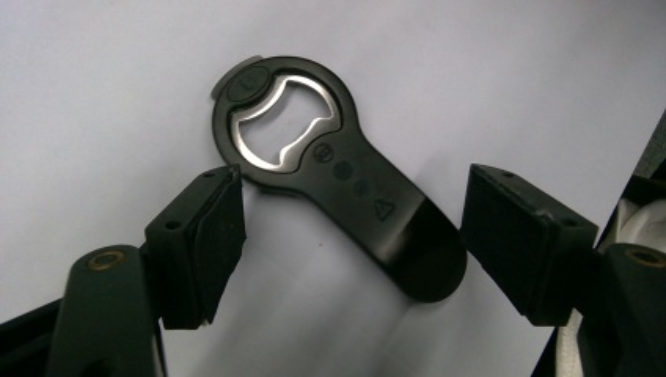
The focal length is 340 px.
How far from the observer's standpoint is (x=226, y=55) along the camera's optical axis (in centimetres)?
11.9

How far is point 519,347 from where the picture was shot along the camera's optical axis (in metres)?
0.112

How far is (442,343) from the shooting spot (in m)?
0.109

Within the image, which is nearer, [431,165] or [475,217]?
[475,217]

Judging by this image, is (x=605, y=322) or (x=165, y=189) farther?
(x=165, y=189)

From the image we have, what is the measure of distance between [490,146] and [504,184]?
4.9cm

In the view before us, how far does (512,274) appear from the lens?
0.077 m

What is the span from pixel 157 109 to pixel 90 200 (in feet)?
0.116

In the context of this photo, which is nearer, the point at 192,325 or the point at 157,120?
the point at 192,325

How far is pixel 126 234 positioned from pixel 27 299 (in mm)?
31

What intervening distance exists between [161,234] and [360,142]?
0.064 m

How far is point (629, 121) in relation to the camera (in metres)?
0.135

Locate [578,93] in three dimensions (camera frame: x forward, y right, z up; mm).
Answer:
(135, 98, 38)

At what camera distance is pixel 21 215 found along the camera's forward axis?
0.332 ft

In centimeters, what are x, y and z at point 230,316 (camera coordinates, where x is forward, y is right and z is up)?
(10.3, -3.1, -3.9)

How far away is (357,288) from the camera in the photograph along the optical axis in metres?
0.109

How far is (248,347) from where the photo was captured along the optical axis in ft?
0.335
